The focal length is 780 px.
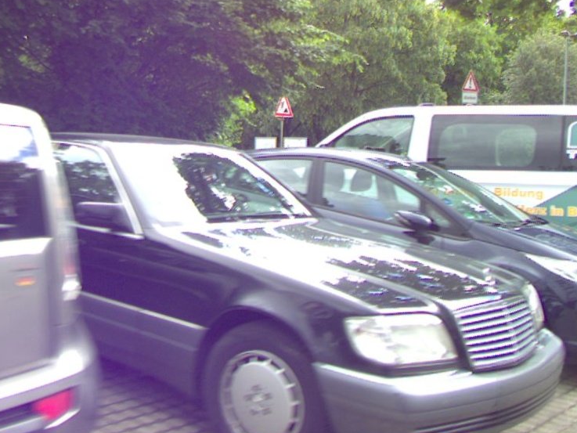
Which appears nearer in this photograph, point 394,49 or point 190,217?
point 190,217

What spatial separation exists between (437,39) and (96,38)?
3861 cm

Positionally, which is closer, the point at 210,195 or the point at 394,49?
the point at 210,195

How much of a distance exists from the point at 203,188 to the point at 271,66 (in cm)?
835

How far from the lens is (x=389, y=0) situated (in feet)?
149

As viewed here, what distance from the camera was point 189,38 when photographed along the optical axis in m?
14.7

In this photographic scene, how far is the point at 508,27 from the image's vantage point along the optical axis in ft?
196

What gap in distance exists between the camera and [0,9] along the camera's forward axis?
35.0 feet

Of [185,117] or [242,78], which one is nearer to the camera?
[242,78]

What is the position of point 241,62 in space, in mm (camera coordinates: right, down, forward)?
(-862, -2708, 14298)

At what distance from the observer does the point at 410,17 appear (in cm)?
4596

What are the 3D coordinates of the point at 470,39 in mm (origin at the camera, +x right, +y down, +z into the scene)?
(11683, -11462, 55654)

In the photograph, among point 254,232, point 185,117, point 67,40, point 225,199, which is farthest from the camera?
point 185,117

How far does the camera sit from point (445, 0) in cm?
1488

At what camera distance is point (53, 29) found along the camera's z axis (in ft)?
36.7

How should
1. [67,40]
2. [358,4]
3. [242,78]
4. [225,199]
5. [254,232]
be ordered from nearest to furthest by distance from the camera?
[254,232]
[225,199]
[67,40]
[242,78]
[358,4]

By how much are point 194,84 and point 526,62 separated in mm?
35921

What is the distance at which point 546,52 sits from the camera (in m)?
46.8

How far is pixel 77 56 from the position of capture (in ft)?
39.8

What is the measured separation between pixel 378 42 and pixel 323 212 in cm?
4064

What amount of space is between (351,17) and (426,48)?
205 inches

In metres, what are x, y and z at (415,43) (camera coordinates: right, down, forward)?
(7.07, -9.68, 47.50)

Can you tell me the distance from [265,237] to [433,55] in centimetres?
4461
